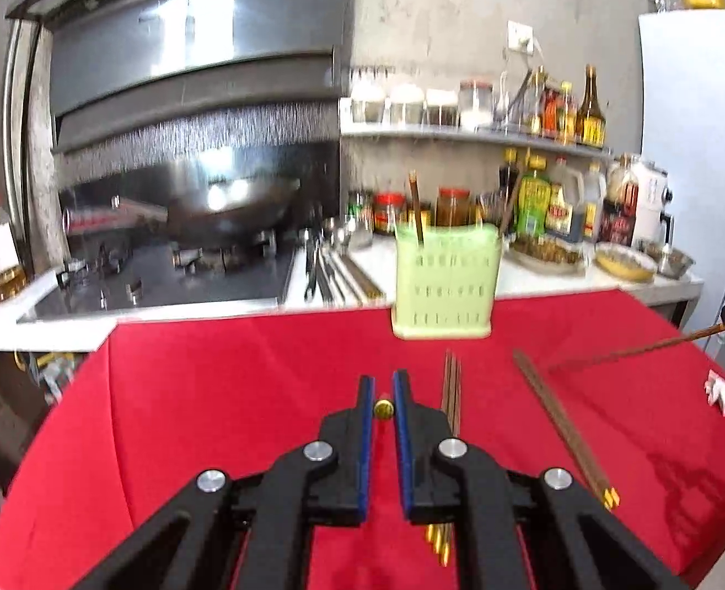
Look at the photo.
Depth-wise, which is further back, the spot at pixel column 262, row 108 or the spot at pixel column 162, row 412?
the spot at pixel column 262, row 108
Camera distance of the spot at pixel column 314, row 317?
0.509 metres
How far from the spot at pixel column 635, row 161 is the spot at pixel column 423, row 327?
0.893 metres
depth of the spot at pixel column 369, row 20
0.679 metres
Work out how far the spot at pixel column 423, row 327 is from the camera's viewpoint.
0.461 metres
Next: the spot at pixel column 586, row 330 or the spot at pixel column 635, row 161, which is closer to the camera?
the spot at pixel column 586, row 330
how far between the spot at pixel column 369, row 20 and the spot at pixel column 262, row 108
0.371 metres
